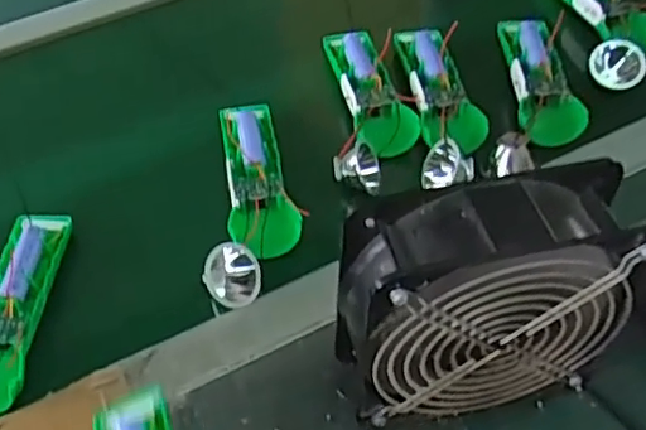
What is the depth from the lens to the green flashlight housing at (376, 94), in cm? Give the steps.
Edge pixels: (333, 34), (403, 153)
True size across the line of sight ≈ 11.3 cm
Size in the image = √((403 - 333)² + (153 - 34)²) = 138 px
Focal length ≈ 740 px
Depth = focal length · true size / size in the image = 740 · 11.3 / 138 = 60.6 cm
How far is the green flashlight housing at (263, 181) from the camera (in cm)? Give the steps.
Edge pixels: (258, 105), (269, 259)
True size across the line of sight ≈ 11.6 cm
Size in the image = √((269 - 258)² + (259 - 105)²) = 154 px
Depth = focal length · true size / size in the image = 740 · 11.6 / 154 = 55.7 cm
